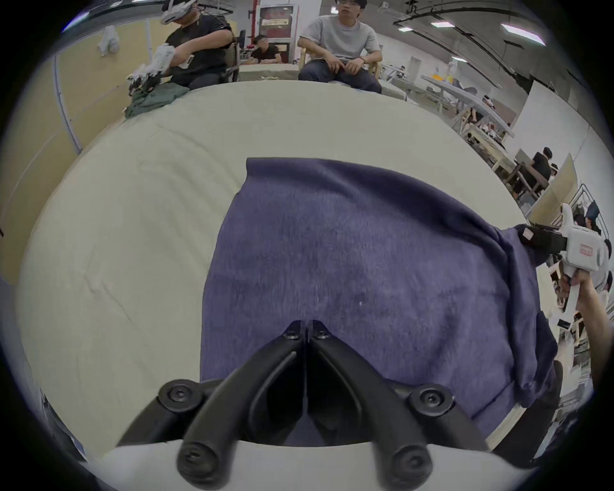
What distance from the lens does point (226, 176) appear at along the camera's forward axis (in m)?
0.20

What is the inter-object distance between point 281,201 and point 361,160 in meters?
0.15

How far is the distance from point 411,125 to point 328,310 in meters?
0.59

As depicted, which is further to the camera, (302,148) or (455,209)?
(302,148)

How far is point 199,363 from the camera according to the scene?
0.344 feet

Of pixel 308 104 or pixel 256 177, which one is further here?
pixel 308 104

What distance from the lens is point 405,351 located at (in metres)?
0.13

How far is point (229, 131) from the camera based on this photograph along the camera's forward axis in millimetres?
271

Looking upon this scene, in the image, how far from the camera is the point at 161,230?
0.516 feet

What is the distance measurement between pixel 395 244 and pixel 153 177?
0.34 meters

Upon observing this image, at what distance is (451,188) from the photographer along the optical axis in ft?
0.85

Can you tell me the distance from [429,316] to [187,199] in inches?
11.43

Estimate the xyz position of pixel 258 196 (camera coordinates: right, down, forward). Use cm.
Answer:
(-5.4, -5.4, 19.3)

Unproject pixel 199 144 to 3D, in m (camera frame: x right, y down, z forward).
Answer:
(-0.184, -0.173, 0.245)

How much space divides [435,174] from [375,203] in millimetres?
200

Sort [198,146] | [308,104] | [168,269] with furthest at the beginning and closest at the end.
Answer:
[308,104]
[198,146]
[168,269]

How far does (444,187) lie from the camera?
10.01 inches

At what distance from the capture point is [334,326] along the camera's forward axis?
0.435 ft

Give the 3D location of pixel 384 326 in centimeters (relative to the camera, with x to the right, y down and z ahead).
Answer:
(6.6, 6.8, 13.6)

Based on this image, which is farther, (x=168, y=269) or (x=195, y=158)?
(x=195, y=158)

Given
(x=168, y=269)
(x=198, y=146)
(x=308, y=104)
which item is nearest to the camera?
(x=168, y=269)

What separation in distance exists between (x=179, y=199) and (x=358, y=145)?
0.28m

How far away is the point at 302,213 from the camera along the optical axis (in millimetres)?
184
